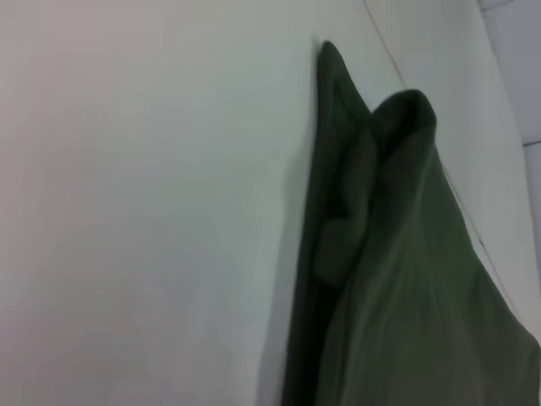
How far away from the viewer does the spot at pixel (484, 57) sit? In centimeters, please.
About 92.9 centimeters from the camera.
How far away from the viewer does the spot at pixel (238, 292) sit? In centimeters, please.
About 19.9 centimeters from the camera.
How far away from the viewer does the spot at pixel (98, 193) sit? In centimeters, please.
About 15.1 centimeters from the camera.
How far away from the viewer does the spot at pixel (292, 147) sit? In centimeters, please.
About 26.0 centimeters from the camera.
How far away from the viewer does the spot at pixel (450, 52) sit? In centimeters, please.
About 66.0 centimeters from the camera.
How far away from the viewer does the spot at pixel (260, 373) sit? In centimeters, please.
About 20.1 centimeters from the camera.
